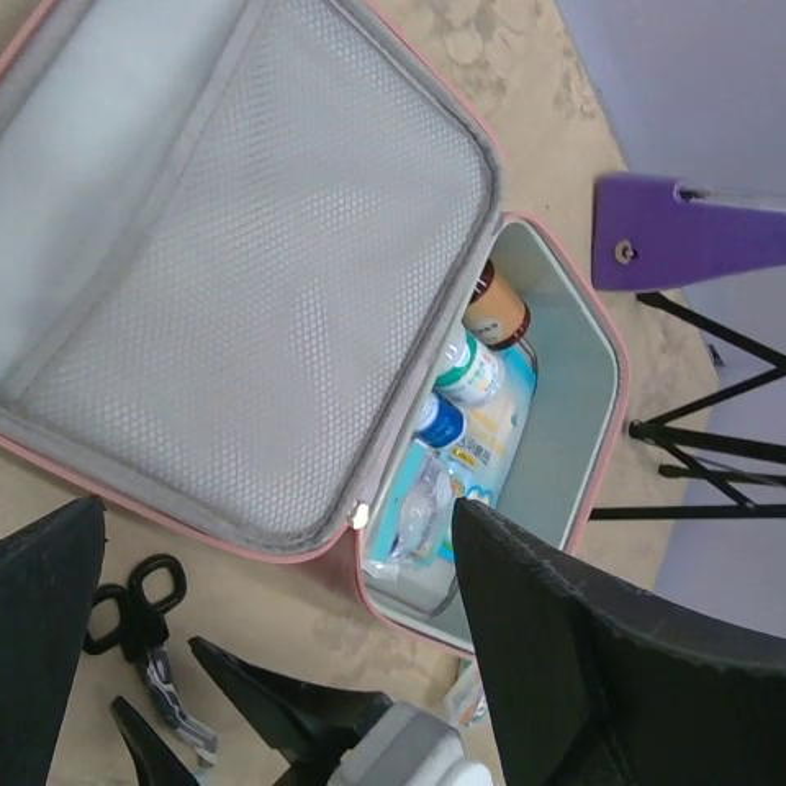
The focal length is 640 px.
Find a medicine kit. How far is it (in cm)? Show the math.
Pixel: (205, 279)
Opposite edges: (163, 524), (404, 42)
Span in the image = sqrt((404 - 163)^2 + (524 - 42)^2) = 539 px
Actual span: about 25.4 cm
Distance = focal length * actual span / span in the image = 640 * 25.4 / 539 = 30.2 cm
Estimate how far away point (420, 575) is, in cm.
47.5
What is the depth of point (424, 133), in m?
0.321
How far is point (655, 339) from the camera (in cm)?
74.1
